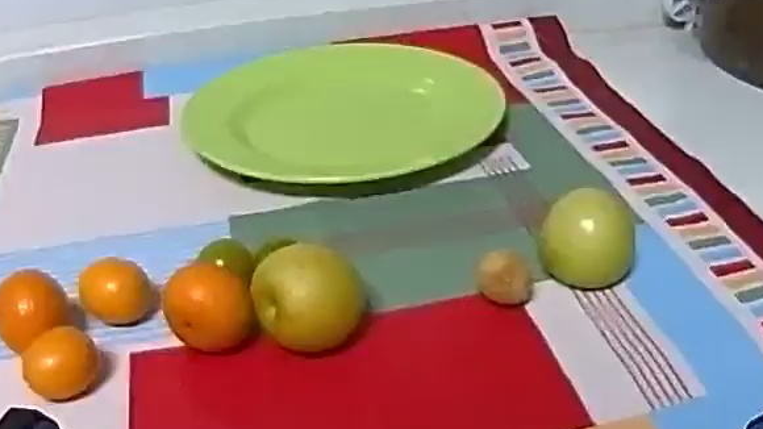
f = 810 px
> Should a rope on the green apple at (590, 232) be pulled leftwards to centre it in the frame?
yes
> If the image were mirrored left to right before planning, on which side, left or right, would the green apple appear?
left
